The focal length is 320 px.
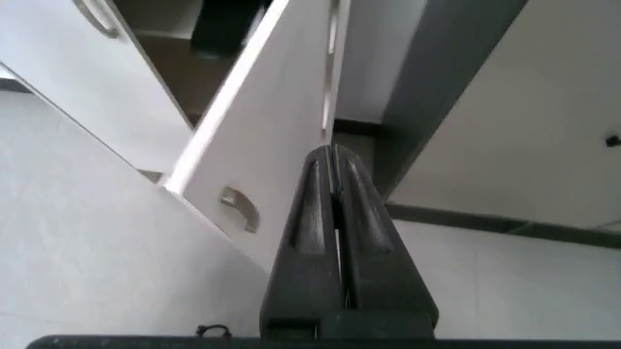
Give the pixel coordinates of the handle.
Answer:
(239, 208)

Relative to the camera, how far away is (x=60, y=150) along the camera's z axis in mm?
1102

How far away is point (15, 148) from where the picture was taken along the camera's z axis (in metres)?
1.11

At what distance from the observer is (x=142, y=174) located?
1.05 m

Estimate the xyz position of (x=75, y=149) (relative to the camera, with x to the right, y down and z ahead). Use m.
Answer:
(-0.811, -0.076, 1.099)

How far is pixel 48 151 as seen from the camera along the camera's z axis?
3.625 ft

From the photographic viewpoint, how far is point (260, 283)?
3.053 ft

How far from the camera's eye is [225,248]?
0.97 m

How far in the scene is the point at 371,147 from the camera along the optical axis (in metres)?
1.13

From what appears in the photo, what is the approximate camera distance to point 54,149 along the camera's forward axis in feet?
3.62
